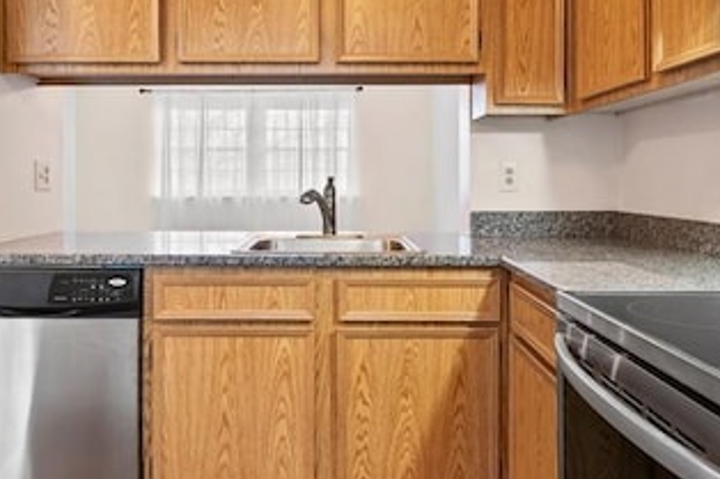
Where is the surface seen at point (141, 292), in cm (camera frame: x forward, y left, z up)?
(229, 69, -16)

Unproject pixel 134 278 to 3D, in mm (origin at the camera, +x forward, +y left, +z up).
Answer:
(2277, 708, -117)

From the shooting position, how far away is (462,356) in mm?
2337

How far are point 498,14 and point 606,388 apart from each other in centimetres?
168

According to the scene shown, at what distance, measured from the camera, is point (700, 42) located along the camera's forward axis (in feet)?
5.30

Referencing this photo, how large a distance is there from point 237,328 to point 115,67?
1.06 m

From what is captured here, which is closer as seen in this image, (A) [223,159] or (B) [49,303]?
(B) [49,303]

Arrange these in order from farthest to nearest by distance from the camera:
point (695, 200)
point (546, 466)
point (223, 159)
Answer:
point (223, 159) → point (695, 200) → point (546, 466)

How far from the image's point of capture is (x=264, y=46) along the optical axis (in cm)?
256

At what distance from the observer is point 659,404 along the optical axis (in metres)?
1.10

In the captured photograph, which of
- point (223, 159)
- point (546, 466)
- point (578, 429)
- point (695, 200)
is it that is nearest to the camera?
point (578, 429)

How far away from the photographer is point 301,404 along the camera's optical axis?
2347 mm

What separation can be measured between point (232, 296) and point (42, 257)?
60 centimetres

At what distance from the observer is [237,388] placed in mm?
2333

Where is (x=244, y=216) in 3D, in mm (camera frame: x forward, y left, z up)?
(5449, 871, 182)

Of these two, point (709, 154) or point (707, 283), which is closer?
point (707, 283)

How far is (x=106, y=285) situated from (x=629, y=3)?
1756 millimetres

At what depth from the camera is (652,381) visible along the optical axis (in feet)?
3.70

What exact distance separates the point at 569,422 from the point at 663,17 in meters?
1.01

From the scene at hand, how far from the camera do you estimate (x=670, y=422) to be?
3.51 ft

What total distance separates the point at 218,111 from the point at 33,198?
264 centimetres

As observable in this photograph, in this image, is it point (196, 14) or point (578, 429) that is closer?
point (578, 429)

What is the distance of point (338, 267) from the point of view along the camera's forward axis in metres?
2.32
